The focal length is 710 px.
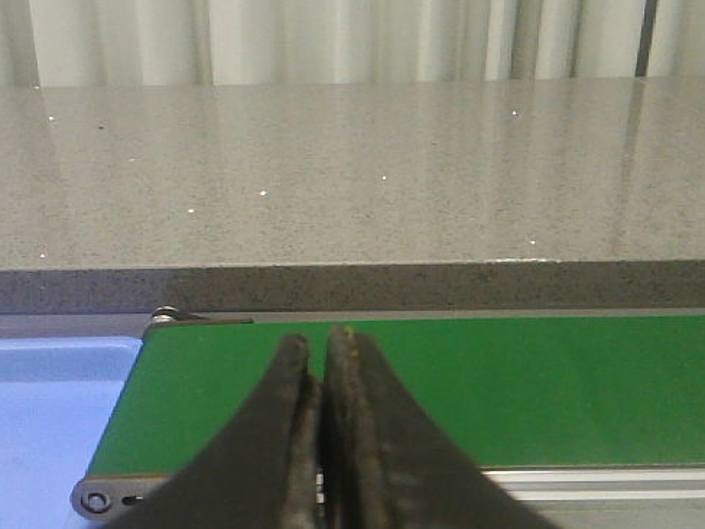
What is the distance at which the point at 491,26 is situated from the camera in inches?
42.64

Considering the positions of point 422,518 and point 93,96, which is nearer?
point 422,518

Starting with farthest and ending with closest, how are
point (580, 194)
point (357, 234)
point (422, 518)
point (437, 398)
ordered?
1. point (580, 194)
2. point (357, 234)
3. point (437, 398)
4. point (422, 518)

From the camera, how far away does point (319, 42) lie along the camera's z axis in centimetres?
110.2

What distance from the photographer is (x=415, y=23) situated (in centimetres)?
108.8

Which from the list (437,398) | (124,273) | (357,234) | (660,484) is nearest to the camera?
(660,484)

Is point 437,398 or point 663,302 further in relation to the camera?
point 663,302

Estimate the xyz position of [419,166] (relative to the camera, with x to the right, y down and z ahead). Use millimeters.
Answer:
(72, -105, 757)

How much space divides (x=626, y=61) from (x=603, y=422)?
33.99 inches

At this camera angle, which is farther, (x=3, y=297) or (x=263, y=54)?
(x=263, y=54)

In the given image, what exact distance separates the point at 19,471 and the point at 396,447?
477mm

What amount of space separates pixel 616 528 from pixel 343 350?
39.7cm

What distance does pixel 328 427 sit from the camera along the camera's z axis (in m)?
0.11

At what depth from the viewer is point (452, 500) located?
73mm

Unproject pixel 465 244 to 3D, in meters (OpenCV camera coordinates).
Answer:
(0.092, -0.016, 0.581)

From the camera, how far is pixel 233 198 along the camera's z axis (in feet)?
2.23

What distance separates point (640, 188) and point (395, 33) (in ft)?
1.78

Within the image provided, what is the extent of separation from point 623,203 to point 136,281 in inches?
17.13

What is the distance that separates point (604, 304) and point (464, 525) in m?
0.54

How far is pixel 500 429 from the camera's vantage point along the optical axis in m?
0.41

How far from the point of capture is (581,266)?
55.6 centimetres

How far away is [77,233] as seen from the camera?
60.8 cm

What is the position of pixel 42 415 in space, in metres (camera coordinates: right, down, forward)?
(-0.233, 0.113, 0.537)
